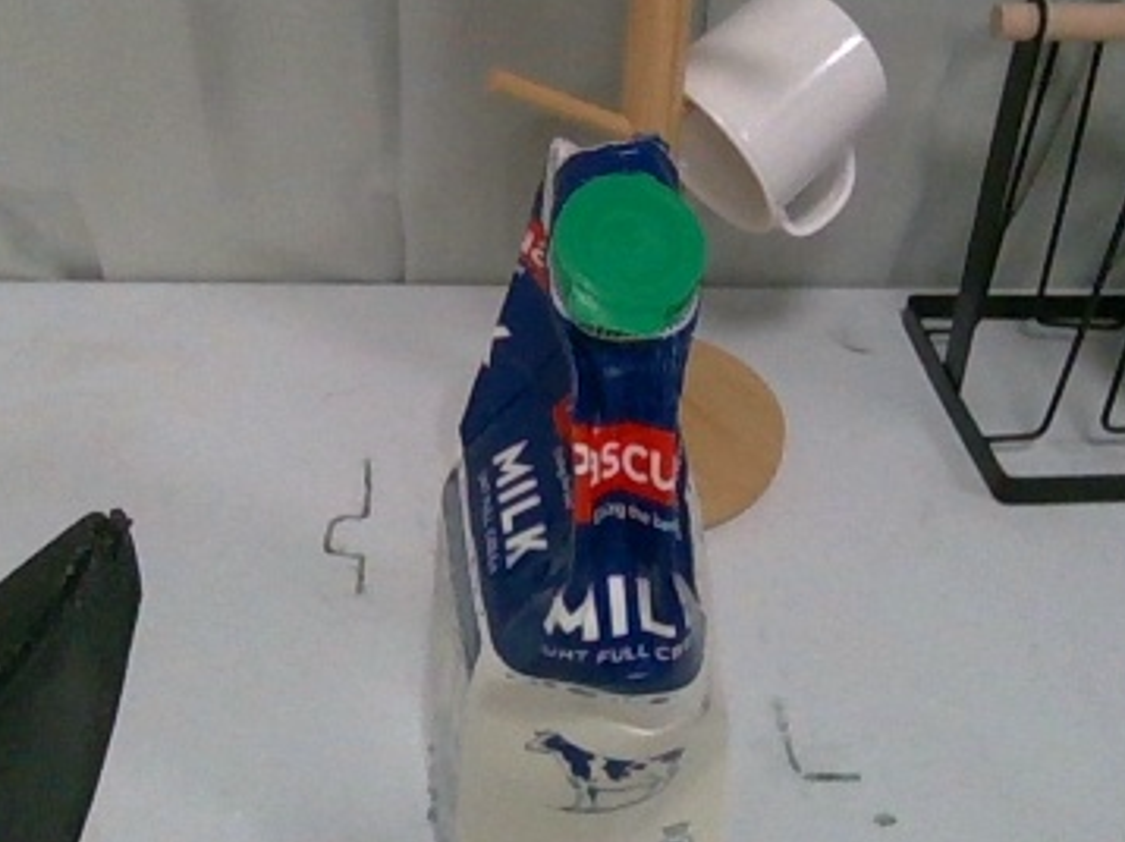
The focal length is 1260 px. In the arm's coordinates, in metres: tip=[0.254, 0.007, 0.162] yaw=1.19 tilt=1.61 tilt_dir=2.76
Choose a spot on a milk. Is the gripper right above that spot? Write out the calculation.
Milk: pixel (576, 557)
Spot straight below the gripper: below the image
Offset right in the image ≈ 0.009 m
Offset up in the image ≈ 0.120 m
Image right, in the arm's axes = (cos(yaw), sin(yaw)) = (cos(1.19), sin(1.19)) = (0.372, 0.928)
Image up, in the arm's axes = (-sin(yaw), cos(yaw)) = (-0.928, 0.372)
Move = offset right × image right + offset up × image up = 0.009 × (0.372, 0.928) + 0.120 × (-0.928, 0.372) = (-0.108, 0.053) m
Target = tip + move = (0.254, 0.007) + (-0.108, 0.053) = (0.146, 0.060) m
Distance to move = √((-0.108)² + 0.053²) = 0.120 m
Lined up (within 0.02 m)? 0.120 ≥ 0.02, so no
